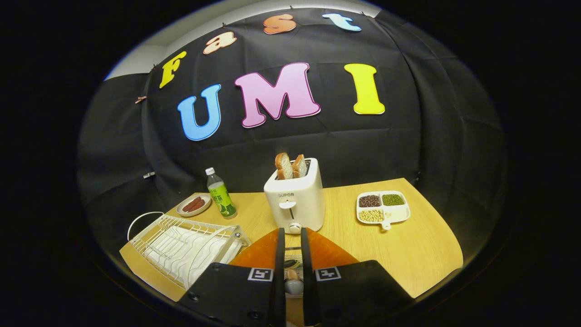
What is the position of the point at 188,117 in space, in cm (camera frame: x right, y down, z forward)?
(-58.3, -32.5, 61.2)

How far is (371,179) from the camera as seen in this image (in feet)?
2.163

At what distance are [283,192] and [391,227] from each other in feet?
0.949

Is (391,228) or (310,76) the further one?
(310,76)

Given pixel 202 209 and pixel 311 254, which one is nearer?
pixel 311 254

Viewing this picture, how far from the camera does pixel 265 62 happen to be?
0.503 metres

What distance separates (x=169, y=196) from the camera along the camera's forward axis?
801 mm

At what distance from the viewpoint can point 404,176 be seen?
645 millimetres

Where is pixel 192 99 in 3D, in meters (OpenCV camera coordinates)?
(-0.556, -0.435, 0.575)

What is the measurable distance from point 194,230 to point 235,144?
46.2cm

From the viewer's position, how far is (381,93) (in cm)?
50.9

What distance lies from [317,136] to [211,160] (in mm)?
542

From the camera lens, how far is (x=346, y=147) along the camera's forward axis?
2.017 feet

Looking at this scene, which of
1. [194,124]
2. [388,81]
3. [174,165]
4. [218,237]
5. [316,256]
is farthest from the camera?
[174,165]

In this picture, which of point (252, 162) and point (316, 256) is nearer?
point (316, 256)

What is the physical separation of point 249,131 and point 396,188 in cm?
65.4

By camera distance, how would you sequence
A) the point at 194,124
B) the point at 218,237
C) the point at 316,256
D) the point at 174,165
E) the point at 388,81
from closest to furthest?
the point at 316,256 → the point at 218,237 → the point at 388,81 → the point at 194,124 → the point at 174,165

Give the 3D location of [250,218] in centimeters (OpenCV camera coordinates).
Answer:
(-14.9, 19.2, 46.7)

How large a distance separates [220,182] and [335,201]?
0.387 meters

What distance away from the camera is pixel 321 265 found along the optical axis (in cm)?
7.4

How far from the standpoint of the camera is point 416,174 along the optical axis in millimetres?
634

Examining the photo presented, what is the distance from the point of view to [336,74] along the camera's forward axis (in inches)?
19.76

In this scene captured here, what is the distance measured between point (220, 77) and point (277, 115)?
0.403 m
